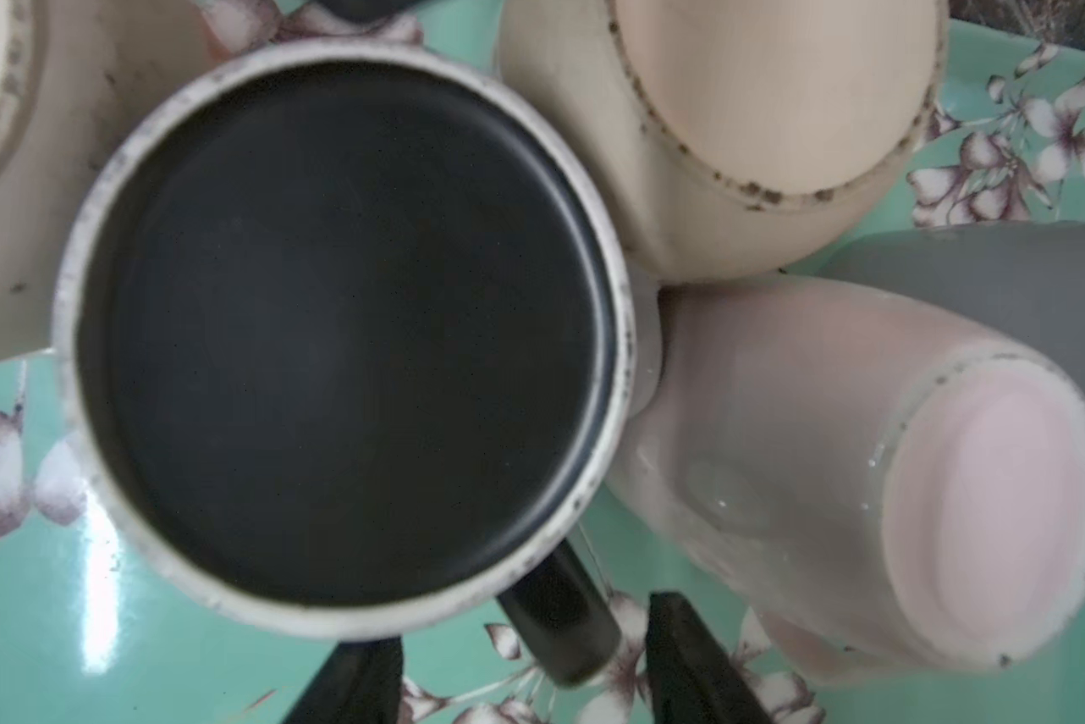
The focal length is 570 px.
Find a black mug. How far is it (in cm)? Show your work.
Location: (342, 312)
Opposite edges: (54, 339), (632, 371)
Size in pixels = sqrt((632 - 54)^2 + (371 - 339)^2) = 579 px
Actual size: about 7.8 cm
Distance = focal length * actual size / size in pixels = 570 * 7.8 / 579 = 7.7 cm
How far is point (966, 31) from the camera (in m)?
0.203
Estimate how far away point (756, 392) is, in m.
0.115
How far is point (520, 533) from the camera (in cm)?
8.6
